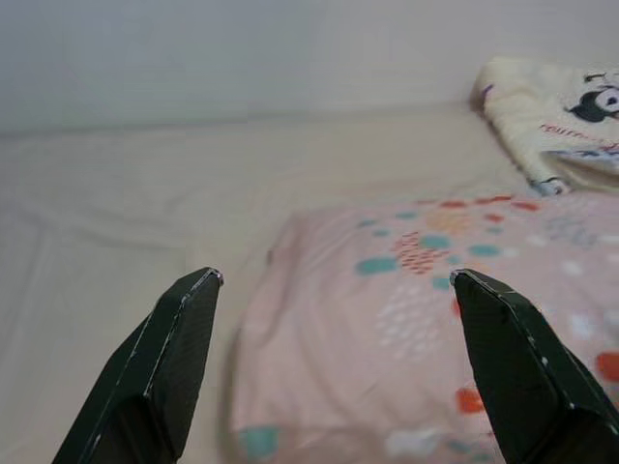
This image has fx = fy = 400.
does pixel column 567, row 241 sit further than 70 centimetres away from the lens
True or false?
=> False
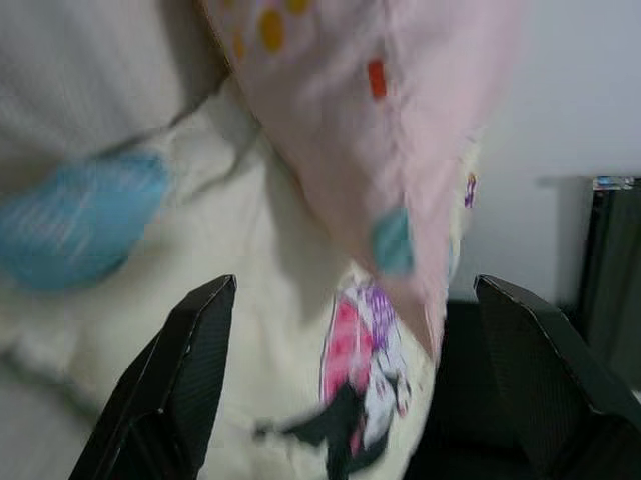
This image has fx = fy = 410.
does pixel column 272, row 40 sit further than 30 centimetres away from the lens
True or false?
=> False
